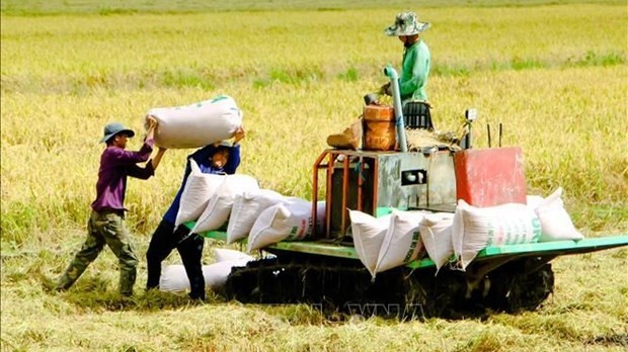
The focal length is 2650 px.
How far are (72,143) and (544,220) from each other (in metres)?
16.8

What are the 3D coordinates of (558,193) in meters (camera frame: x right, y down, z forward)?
(1.57, 0.11, 17.06)

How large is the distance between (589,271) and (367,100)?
8.37 feet

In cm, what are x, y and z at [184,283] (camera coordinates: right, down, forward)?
(-91, 76, 1878)

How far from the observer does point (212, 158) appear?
18875 millimetres

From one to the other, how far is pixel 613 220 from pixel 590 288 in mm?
5537

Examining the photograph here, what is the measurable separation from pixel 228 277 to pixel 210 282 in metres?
0.37

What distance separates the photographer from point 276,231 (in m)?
17.3

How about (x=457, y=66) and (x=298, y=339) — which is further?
(x=457, y=66)

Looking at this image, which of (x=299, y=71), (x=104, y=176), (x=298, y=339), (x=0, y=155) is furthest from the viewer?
(x=299, y=71)

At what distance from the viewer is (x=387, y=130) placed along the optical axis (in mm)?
17437

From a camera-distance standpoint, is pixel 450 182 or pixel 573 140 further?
pixel 573 140

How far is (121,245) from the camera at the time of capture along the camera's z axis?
60.3 ft

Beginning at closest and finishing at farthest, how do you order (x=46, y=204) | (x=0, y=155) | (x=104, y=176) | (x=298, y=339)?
1. (x=298, y=339)
2. (x=104, y=176)
3. (x=46, y=204)
4. (x=0, y=155)

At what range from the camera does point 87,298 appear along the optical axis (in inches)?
717

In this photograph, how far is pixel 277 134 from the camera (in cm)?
3291

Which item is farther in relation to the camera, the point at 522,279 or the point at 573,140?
the point at 573,140

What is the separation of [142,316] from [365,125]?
1.97 meters

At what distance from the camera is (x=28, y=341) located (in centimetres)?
1559

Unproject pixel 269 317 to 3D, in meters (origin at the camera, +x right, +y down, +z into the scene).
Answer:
(-0.27, 0.87, 16.39)

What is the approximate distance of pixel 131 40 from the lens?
76.2 meters

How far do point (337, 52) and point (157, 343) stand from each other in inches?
1957

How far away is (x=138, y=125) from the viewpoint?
35.9 meters
